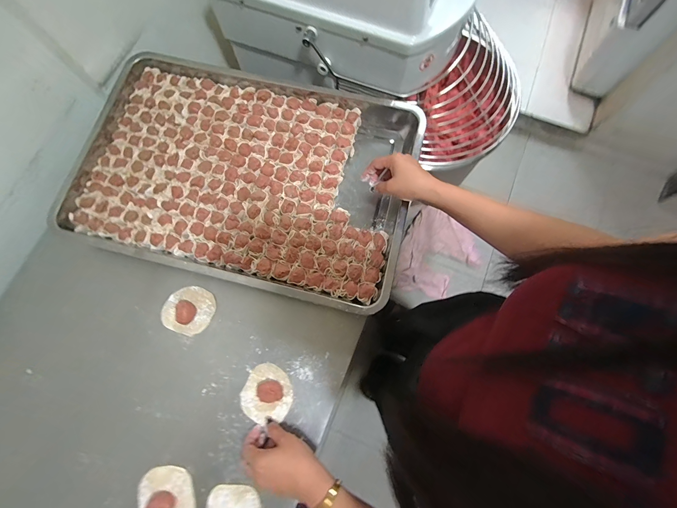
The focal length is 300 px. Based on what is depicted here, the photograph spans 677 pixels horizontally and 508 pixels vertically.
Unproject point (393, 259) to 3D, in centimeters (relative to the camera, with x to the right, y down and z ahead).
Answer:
(8.9, 0.9, 48.6)

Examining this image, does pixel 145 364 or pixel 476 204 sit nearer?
pixel 476 204

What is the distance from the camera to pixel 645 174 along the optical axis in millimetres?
1410

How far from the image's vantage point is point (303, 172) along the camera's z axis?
21.36 inches

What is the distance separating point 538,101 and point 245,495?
173.4 cm

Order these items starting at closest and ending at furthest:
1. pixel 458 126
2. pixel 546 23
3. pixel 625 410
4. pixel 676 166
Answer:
1. pixel 625 410
2. pixel 458 126
3. pixel 676 166
4. pixel 546 23

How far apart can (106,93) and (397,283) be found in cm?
110.7

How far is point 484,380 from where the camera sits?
0.20m

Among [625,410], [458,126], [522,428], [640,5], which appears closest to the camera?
[625,410]

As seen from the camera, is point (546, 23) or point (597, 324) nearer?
point (597, 324)

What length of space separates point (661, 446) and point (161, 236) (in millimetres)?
599

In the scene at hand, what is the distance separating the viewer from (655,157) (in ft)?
4.44

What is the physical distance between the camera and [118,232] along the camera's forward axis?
518 millimetres

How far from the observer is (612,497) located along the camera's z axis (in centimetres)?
13.1

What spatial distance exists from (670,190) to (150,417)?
2089mm

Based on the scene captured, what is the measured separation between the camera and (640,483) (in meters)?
0.13

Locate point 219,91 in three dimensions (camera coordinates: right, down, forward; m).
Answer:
(-0.232, -0.316, 0.587)

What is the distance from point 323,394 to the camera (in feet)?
1.59

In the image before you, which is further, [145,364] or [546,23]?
[546,23]

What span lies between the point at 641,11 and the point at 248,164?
62.02 inches

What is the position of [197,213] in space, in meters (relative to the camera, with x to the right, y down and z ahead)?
(-0.245, -0.071, 0.526)

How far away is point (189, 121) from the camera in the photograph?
1.872 ft

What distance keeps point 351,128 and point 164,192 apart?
357 millimetres
